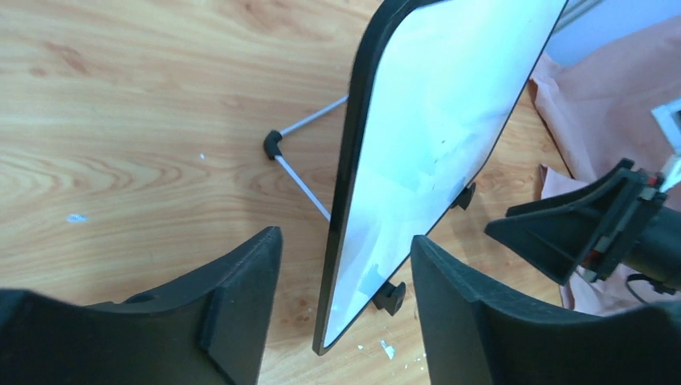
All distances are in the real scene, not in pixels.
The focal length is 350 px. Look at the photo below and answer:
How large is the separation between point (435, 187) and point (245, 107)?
0.163m

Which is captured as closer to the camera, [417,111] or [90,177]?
[417,111]

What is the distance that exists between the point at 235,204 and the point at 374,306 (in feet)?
0.449

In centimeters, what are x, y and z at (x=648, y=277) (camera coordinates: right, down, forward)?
(24.4, 6.6, 27.7)

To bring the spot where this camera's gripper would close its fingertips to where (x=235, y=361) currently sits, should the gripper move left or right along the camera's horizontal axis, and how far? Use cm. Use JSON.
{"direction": "left", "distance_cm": 2.9}

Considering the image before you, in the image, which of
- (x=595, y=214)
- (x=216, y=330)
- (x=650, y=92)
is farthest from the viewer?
(x=650, y=92)

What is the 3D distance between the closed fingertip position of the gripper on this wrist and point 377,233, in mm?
30

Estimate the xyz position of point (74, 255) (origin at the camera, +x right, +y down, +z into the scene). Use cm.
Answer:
(-14.7, 3.2, 18.5)

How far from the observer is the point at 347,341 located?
0.258 meters

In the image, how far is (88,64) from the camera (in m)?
0.223

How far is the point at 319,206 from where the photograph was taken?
285 millimetres

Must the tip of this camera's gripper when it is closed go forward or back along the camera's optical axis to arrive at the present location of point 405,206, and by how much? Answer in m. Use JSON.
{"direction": "forward", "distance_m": 0.045}

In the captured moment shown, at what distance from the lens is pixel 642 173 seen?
0.265m

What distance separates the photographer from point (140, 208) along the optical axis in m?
0.211

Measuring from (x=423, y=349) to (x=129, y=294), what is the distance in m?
0.227

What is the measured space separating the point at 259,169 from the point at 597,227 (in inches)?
10.22

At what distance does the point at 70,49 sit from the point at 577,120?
736 mm

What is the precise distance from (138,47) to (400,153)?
0.722 feet

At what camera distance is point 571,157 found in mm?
606

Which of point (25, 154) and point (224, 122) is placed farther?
point (224, 122)

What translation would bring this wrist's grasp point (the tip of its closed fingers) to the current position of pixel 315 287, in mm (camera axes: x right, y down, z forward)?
(-23, 50, 109)

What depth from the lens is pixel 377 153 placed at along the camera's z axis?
122 millimetres

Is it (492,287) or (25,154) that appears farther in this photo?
(25,154)

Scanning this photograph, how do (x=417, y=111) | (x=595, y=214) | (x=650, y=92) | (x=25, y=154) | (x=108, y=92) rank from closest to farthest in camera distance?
(x=417, y=111), (x=25, y=154), (x=108, y=92), (x=595, y=214), (x=650, y=92)

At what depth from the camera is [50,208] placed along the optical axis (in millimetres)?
186

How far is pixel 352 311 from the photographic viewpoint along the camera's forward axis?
0.222m

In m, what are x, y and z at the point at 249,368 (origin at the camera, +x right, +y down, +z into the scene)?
(-0.029, 0.052, 0.104)
